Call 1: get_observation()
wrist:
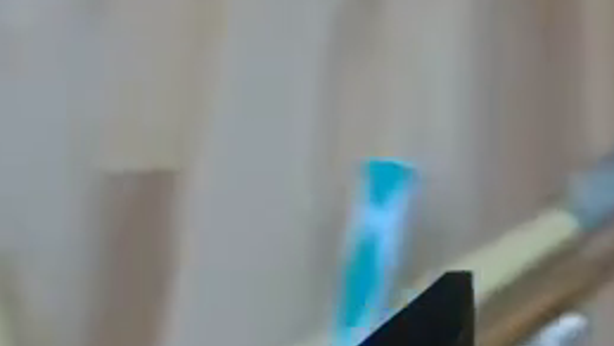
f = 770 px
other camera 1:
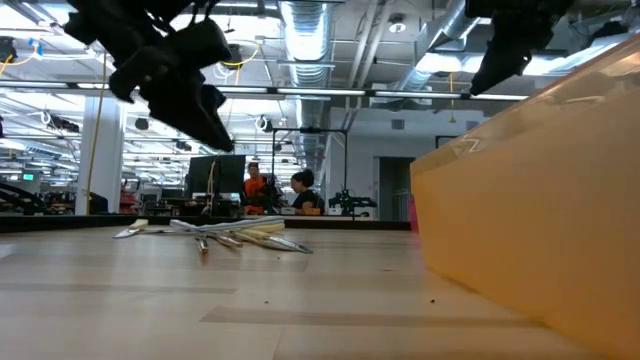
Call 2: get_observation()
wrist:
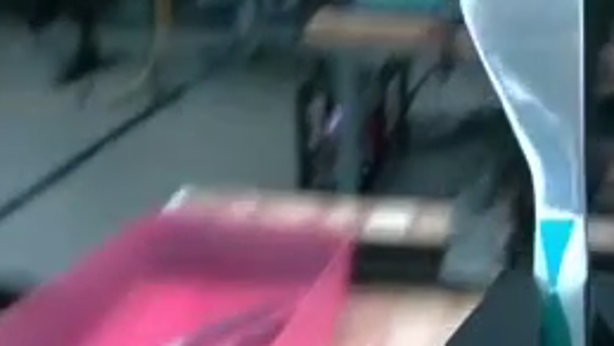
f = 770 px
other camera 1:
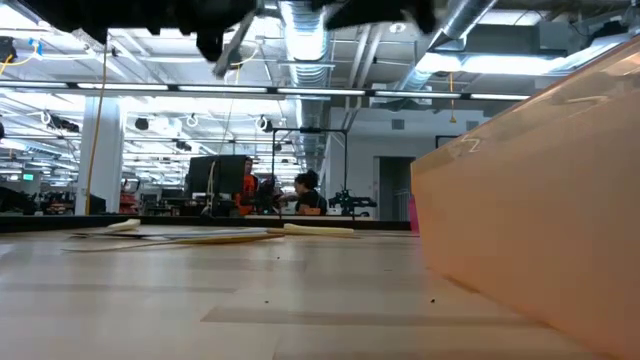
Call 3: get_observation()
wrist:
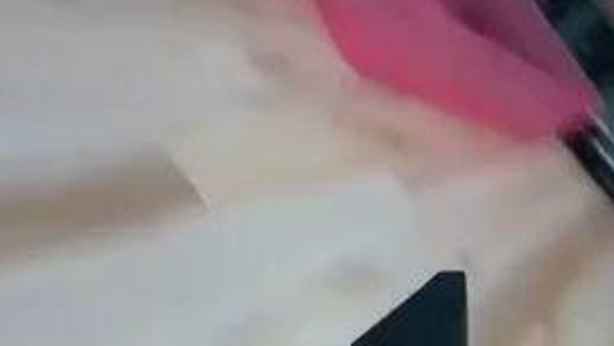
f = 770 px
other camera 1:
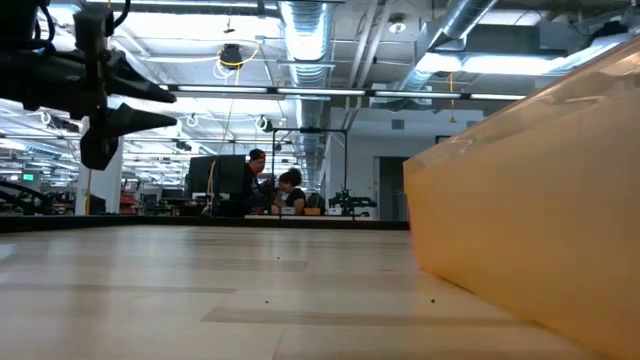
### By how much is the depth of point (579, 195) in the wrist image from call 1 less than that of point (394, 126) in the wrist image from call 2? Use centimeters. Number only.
288.2

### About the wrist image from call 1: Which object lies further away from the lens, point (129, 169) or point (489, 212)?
point (129, 169)

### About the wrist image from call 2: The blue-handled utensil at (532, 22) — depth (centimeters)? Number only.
9.1

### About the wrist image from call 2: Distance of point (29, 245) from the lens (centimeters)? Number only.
264.4

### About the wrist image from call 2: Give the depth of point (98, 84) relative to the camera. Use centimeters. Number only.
426.7

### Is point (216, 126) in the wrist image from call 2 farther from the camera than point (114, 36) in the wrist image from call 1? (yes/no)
yes

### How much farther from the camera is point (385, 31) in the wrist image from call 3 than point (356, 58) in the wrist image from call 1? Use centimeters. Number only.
23.8

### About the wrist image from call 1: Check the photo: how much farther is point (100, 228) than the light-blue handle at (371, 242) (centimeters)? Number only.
5.2

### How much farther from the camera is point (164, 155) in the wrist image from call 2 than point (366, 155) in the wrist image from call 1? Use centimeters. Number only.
311.4

